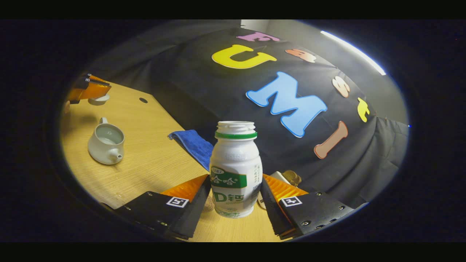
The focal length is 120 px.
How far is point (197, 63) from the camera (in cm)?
50.3
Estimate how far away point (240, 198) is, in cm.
11.9
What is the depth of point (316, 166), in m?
0.500
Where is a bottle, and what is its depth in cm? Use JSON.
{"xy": [235, 166], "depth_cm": 11.0}
